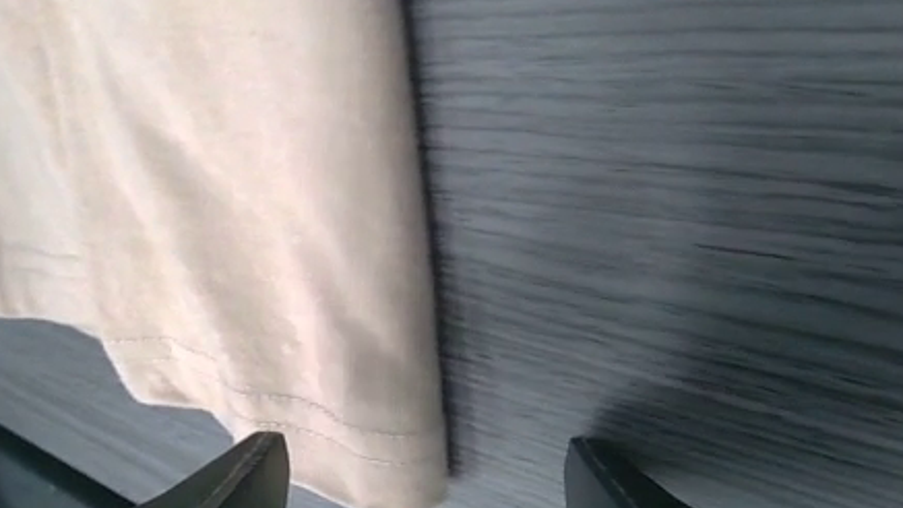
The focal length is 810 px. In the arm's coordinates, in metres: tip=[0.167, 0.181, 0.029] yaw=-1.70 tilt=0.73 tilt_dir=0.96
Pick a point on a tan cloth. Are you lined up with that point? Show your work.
Tan cloth: at (147, 52)
Where the gripper would land if lowered vertically: (482, 402)
Gap right in the picture: about -0.083 m
Gap up in the picture: about 0.058 m
Picture right, in the arm's axes = (cos(yaw), sin(yaw)) = (cos(-1.70), sin(-1.70)) = (-0.129, -0.992)
Picture up, in the arm's axes = (-sin(yaw), cos(yaw)) = (0.992, -0.129)
Move = gap right * picture right + gap up * picture up = -0.083 * (-0.129, -0.992) + 0.058 * (0.992, -0.129) = (0.068, 0.075) m
New position = tip + move = (0.167, 0.181) + (0.068, 0.075) = (0.235, 0.256) m
Length of the move = sqrt(0.068^2 + 0.075^2) = 0.101 m
Lined up (within 0.02 m)? 0.101 >= 0.02, so no
